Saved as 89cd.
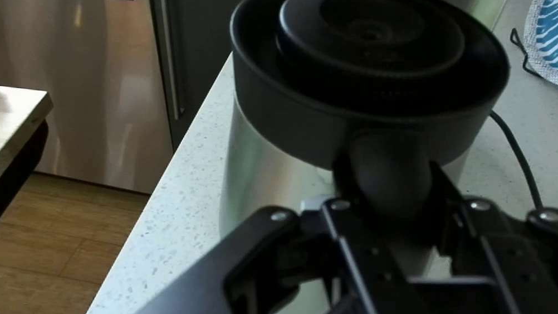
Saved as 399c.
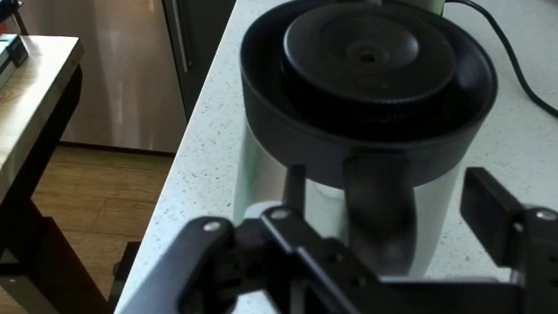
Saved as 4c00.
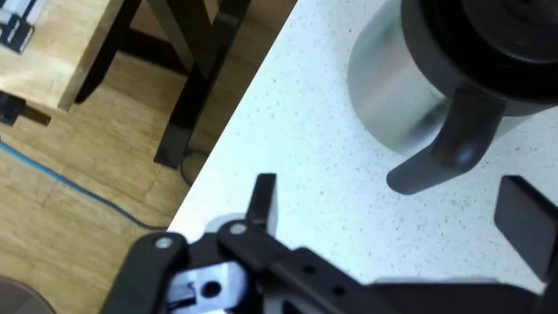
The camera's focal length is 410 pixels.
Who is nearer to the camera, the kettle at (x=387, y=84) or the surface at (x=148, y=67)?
The kettle at (x=387, y=84).
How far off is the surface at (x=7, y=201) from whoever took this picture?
1.281 m.
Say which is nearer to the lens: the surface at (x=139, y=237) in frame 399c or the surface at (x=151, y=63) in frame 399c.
The surface at (x=151, y=63) in frame 399c.
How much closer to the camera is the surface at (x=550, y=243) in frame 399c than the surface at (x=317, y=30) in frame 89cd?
0.068 m.
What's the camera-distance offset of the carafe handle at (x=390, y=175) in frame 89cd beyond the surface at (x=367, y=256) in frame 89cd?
0.037 m.
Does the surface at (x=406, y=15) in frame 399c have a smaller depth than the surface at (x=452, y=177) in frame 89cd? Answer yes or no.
No.
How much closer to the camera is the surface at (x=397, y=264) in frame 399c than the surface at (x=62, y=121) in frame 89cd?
1.098 m.
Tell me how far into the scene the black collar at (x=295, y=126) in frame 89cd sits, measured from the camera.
0.152 m.
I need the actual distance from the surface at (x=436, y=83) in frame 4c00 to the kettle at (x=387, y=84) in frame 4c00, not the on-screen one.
0.065 m.
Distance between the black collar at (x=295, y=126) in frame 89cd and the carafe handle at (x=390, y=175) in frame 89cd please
0.041 m.
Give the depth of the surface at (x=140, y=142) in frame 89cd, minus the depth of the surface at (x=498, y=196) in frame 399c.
1.104 m.
